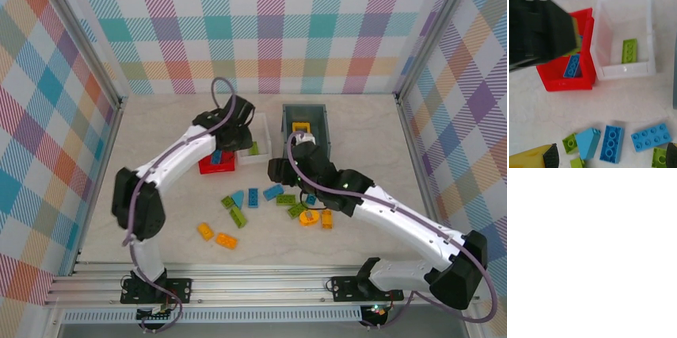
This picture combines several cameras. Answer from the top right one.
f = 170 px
Moving straight along its axis, the tool tip reaches the level of the loose bricks at x=611, y=143 after 6.7 inches.
